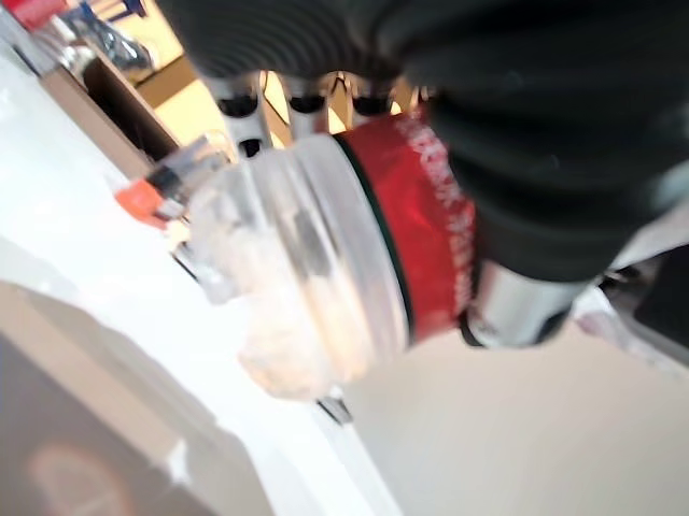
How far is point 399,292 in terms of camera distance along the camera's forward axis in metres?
0.088

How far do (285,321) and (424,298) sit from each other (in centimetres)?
3.7

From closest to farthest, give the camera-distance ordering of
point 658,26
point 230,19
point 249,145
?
point 658,26 < point 230,19 < point 249,145

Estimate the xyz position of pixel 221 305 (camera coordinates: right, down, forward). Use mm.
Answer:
(-32, 7, 81)

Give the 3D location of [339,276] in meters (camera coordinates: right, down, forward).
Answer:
(-0.003, 0.000, 0.082)

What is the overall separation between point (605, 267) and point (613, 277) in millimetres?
115

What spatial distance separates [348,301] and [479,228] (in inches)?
1.42

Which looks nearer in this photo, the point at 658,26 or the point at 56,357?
the point at 658,26

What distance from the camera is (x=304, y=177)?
0.083 m

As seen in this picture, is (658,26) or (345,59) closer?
(658,26)

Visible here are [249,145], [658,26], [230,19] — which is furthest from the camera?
[249,145]

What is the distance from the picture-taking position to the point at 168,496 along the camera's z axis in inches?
4.31

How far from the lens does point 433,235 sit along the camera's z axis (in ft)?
0.284

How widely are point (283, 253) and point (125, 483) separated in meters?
0.084

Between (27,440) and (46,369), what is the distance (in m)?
0.031

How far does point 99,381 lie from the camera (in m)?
0.124

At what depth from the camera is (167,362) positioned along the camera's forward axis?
0.619 feet

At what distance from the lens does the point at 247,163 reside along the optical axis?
0.287 feet

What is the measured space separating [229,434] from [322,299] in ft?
0.482

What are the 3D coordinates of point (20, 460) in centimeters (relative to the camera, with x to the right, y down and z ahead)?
(-7.7, 4.3, 7.7)

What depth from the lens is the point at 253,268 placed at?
80 millimetres

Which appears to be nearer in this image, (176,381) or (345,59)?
(345,59)

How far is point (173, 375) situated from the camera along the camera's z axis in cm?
18.4
